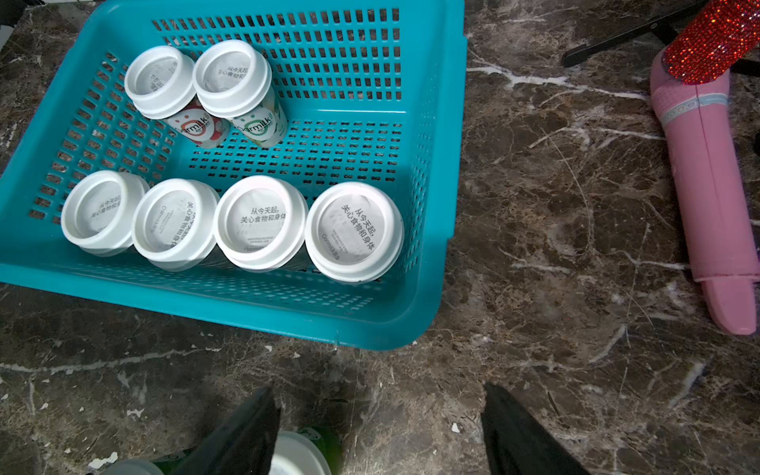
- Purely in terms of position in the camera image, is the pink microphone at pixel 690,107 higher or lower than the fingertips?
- In the camera image, the pink microphone at pixel 690,107 appears higher than the fingertips.
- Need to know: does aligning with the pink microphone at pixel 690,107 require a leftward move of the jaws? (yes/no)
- no
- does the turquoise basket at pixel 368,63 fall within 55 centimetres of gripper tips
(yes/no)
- yes
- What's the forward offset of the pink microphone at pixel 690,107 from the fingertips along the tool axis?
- Around 0.187 metres forward.
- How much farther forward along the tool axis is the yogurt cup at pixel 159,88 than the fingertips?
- About 0.239 metres.
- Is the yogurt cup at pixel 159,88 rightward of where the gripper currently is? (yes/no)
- no
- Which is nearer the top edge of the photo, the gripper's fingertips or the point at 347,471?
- The gripper's fingertips are closer to the top edge than the point at 347,471.
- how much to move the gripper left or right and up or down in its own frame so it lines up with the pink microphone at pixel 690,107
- Shift 0.262 metres right and 0.084 metres up.
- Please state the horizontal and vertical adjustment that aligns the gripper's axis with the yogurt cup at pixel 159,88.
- It's 0.219 metres left and 0.099 metres up in the gripper's frame.
